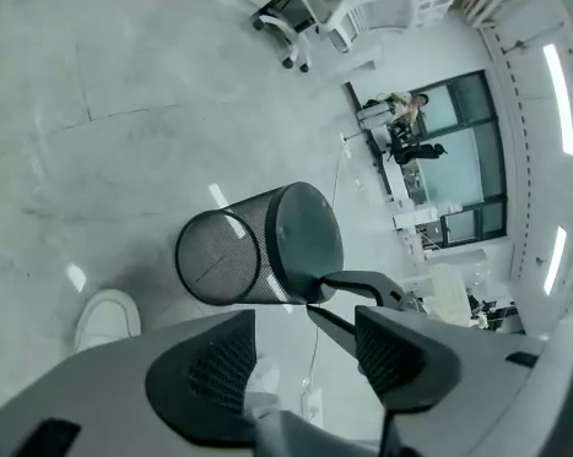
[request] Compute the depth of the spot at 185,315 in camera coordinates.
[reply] 0.338 m
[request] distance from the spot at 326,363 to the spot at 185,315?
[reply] 0.595 m
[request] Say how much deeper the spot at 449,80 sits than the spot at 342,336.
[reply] 1.651 m
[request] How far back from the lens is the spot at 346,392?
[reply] 0.696 m
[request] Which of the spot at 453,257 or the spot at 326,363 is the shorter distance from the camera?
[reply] The spot at 326,363
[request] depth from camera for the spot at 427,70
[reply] 1.861 m
